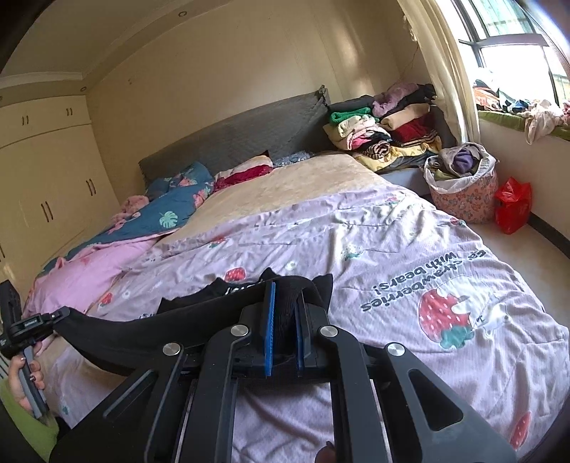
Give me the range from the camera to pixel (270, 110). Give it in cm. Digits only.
187.0
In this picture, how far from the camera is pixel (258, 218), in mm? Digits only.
769
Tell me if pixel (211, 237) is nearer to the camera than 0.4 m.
No.
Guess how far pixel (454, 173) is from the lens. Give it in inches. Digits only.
39.7
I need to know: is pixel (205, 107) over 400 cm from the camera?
No.
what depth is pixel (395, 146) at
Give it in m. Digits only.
1.352
